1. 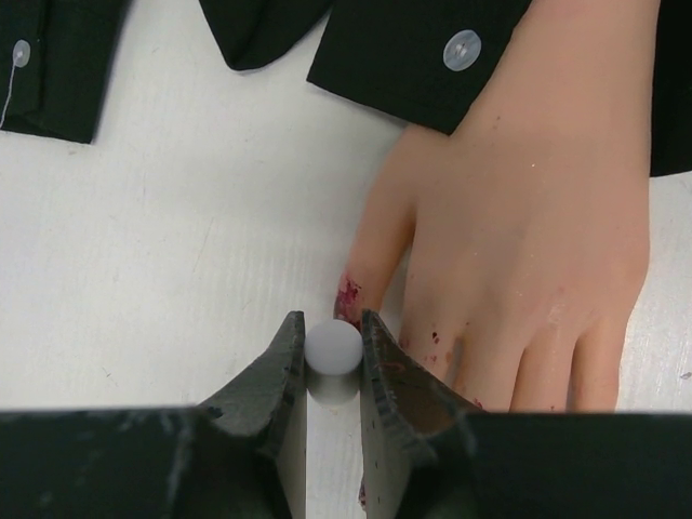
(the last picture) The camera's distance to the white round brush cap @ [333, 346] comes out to 11 cm.
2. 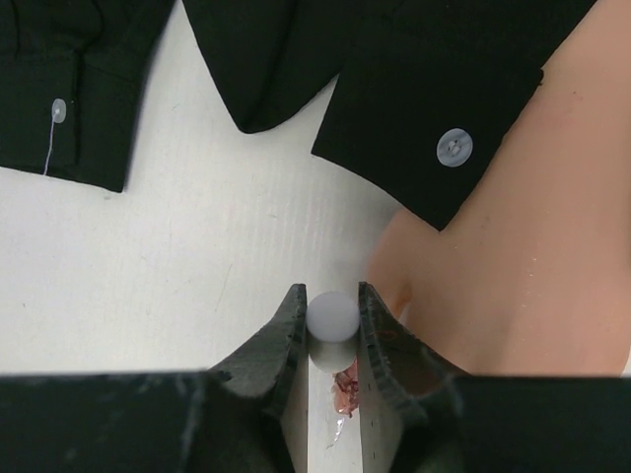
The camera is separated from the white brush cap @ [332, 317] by 11 cm.
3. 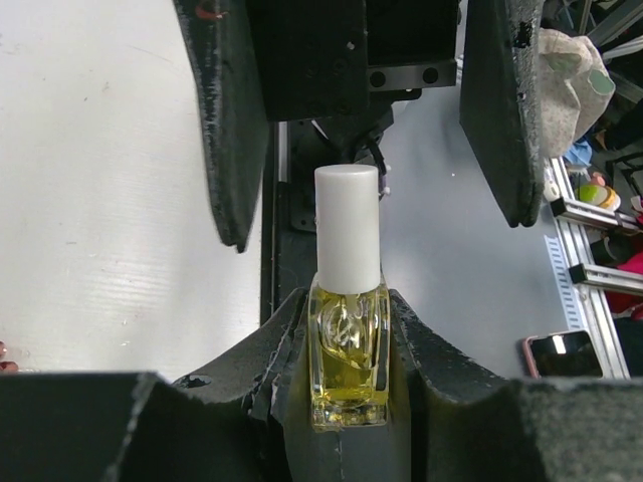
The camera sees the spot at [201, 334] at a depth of 40 cm.
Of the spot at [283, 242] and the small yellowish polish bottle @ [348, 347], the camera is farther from the spot at [283, 242].
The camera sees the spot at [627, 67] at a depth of 265 cm.
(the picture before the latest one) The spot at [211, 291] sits 20 cm from the camera.
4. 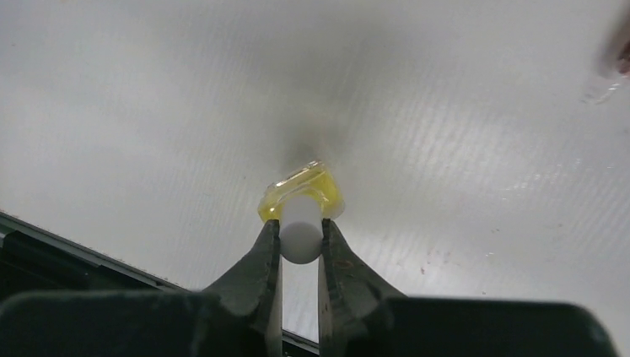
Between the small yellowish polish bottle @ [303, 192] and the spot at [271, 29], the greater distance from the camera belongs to the spot at [271, 29].
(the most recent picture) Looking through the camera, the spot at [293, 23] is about 18 cm away.
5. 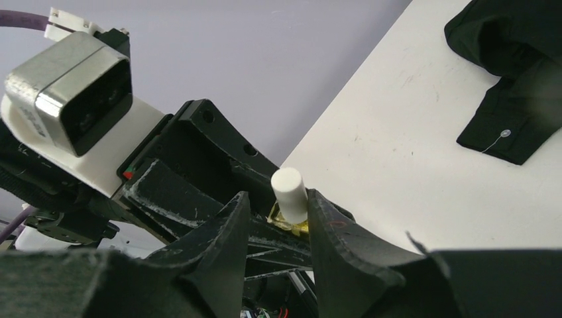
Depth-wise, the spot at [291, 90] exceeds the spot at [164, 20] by 15 cm.
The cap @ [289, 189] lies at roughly 13 cm from the camera.
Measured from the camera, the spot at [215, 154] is 17 cm away.
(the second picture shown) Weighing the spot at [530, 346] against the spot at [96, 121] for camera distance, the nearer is the spot at [530, 346].
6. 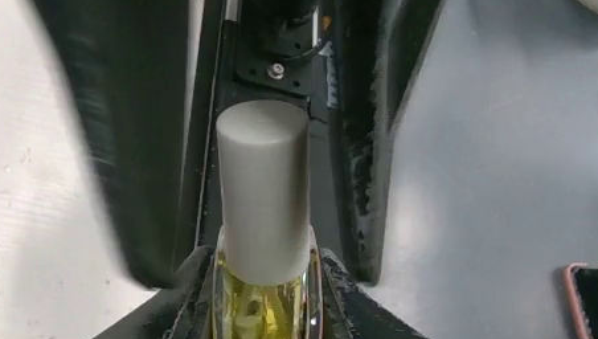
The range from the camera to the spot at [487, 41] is 65 cm.
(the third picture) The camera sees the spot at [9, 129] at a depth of 41 cm.
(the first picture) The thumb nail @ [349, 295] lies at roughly 16 cm from the camera.
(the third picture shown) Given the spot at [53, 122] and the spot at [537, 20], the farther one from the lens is the spot at [53, 122].
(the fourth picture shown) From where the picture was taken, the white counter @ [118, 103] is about 20 cm away.
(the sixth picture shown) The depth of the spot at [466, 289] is 50 cm.
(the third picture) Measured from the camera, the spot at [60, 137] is 42 cm away.
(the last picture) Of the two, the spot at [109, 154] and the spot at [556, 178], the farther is the spot at [556, 178].
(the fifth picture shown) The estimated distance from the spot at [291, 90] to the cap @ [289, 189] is 61 cm.
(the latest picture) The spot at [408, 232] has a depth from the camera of 50 cm.
